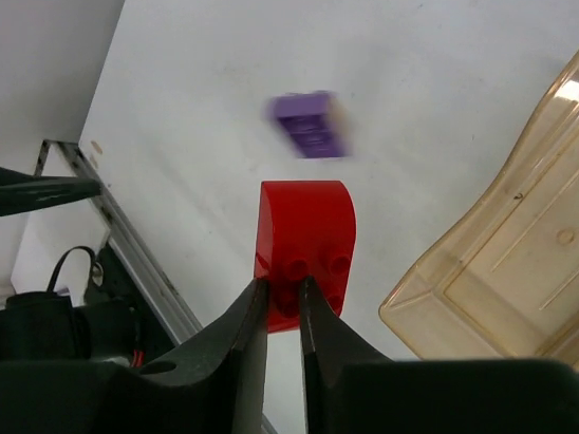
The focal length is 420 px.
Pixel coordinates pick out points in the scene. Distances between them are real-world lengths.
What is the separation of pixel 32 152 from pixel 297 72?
1.580 ft

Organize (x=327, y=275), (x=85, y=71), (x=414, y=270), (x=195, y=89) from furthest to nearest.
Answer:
(x=85, y=71) > (x=195, y=89) > (x=414, y=270) > (x=327, y=275)

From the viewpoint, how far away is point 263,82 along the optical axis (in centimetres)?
34.7

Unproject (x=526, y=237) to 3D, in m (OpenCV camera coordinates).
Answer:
(0.131, 0.011, 0.225)

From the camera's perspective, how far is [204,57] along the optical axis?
0.394 m

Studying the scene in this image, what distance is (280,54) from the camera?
1.103ft

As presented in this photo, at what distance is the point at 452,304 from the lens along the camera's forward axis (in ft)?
0.823

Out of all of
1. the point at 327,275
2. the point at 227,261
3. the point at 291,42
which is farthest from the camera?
the point at 227,261

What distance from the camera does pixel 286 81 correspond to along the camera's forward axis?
1.088 ft

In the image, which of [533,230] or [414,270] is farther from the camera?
[414,270]

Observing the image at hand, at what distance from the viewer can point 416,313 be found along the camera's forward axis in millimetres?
266

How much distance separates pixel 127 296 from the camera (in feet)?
1.544

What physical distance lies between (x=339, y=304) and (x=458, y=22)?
193mm

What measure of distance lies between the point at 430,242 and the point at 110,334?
335mm

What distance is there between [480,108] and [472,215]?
63mm

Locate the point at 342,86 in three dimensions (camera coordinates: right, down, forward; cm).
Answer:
(3.8, -9.3, 30.0)

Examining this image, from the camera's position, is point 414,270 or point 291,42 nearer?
point 414,270

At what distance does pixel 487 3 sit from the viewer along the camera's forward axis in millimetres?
238

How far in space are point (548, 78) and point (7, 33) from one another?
0.572 m

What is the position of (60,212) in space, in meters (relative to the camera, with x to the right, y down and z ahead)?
(-0.320, -0.006, 0.588)

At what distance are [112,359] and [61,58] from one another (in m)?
0.398

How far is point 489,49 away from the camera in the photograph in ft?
0.779

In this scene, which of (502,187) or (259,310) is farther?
(502,187)
